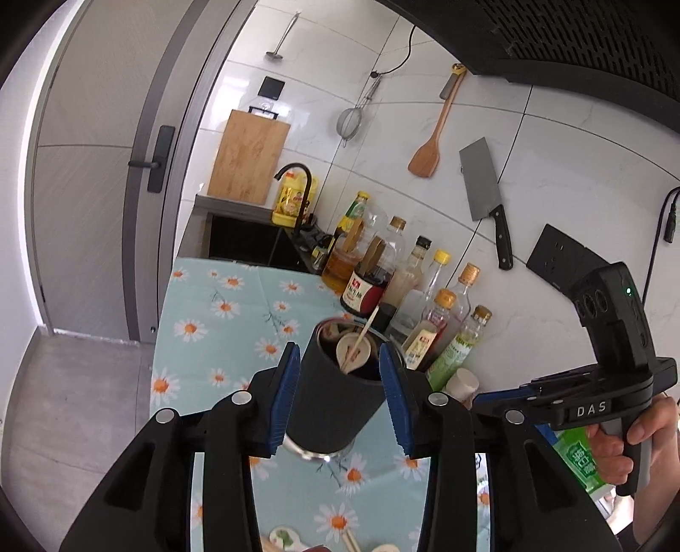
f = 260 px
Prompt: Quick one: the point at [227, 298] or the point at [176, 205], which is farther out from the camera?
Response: the point at [176, 205]

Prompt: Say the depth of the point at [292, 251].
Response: 92.9 centimeters

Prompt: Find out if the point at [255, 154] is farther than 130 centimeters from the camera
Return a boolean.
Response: false

